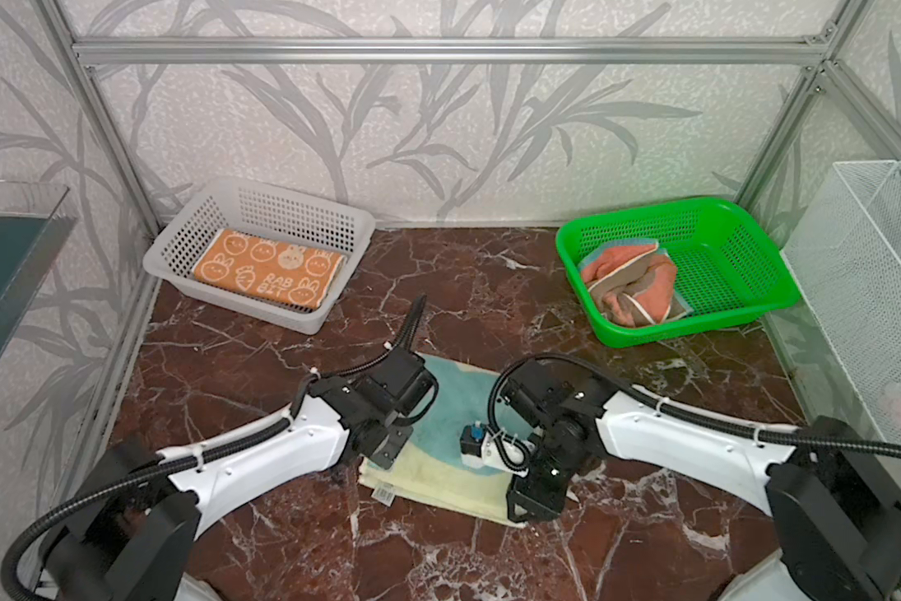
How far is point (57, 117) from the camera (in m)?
0.961
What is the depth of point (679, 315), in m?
1.094
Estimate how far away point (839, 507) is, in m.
0.452
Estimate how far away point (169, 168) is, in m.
1.168
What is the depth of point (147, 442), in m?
0.942
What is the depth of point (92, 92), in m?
1.000
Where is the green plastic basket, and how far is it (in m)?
(730, 270), 1.159 m
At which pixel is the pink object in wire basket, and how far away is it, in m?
(899, 401), 0.755 m
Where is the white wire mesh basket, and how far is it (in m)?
(880, 253), 0.717 m
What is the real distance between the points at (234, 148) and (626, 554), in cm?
94.4
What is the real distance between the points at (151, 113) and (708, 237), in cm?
107.3
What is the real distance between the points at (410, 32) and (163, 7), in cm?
38.1
